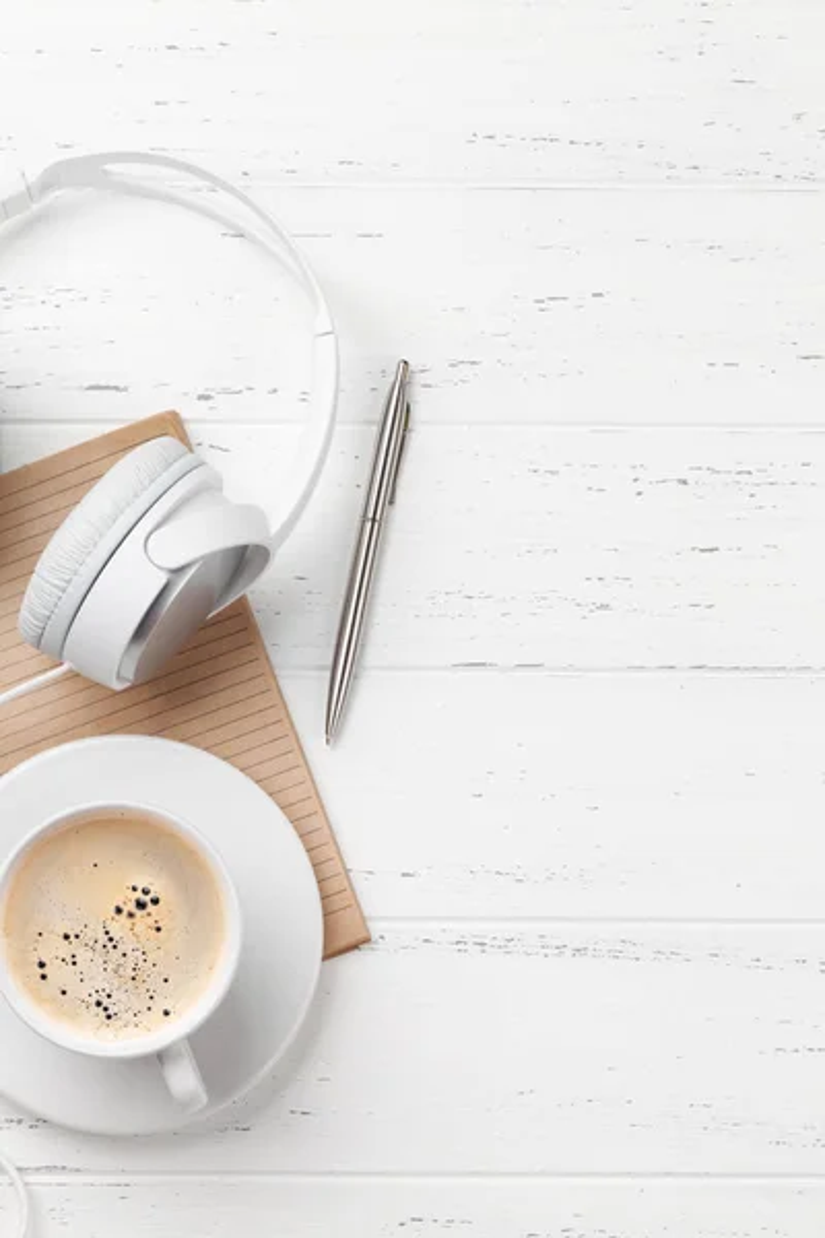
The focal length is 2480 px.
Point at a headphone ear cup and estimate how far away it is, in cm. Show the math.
Location: (95, 537)
Opposite edges: (23, 638), (170, 438)
Apparent size = √((170 - 23)² + (638 - 438)²) = 248 px
Real size ≈ 8.1 cm
Depth = focal length · real size / apparent size = 2480 · 8.1 / 248 = 81.0 cm
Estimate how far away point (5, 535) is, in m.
0.862
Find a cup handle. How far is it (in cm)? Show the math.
Location: (184, 1076)
Opposite edges: (170, 1045), (194, 1111)
Apparent size = √((194 - 170)² + (1111 - 1045)²) = 70 px
Real size ≈ 2.3 cm
Depth = focal length · real size / apparent size = 2480 · 2.3 / 70 = 81.5 cm
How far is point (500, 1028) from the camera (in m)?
0.868
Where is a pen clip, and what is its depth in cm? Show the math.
Location: (399, 454)
Opposite edges: (390, 506), (409, 403)
Apparent size = √((409 - 390)² + (506 - 403)²) = 105 px
Real size ≈ 3.7 cm
Depth = focal length · real size / apparent size = 2480 · 3.7 / 105 = 87.4 cm
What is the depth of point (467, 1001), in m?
0.868
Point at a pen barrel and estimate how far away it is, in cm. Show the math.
Location: (353, 620)
Opposite edges: (328, 735), (372, 520)
Apparent size = √((372 - 328)² + (735 - 520)²) = 219 px
Real size ≈ 7.7 cm
Depth = focal length · real size / apparent size = 2480 · 7.7 / 219 = 87.2 cm
